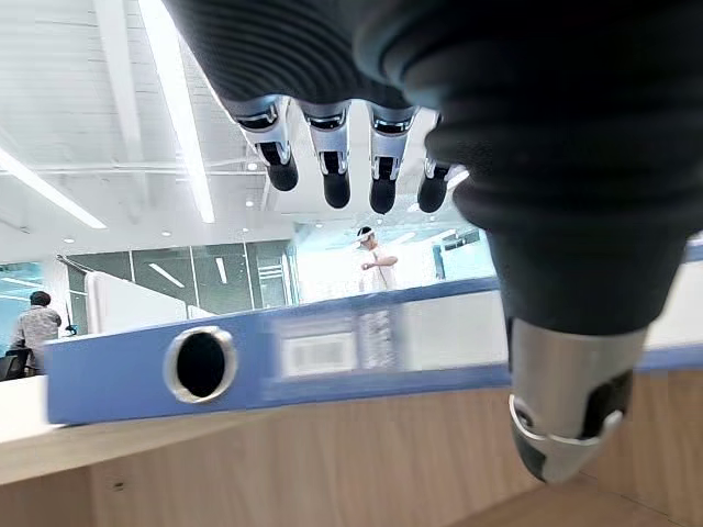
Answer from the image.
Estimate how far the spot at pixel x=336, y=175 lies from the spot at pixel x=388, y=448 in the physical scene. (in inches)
5.1in.
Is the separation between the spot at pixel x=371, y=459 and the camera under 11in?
Yes.
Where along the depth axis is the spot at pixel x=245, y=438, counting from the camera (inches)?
6.2in.
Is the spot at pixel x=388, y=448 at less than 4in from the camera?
No.
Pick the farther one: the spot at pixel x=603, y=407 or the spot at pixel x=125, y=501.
The spot at pixel x=125, y=501.
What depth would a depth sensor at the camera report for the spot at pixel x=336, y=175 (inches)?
6.8in.
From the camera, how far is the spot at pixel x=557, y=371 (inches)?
2.5in.
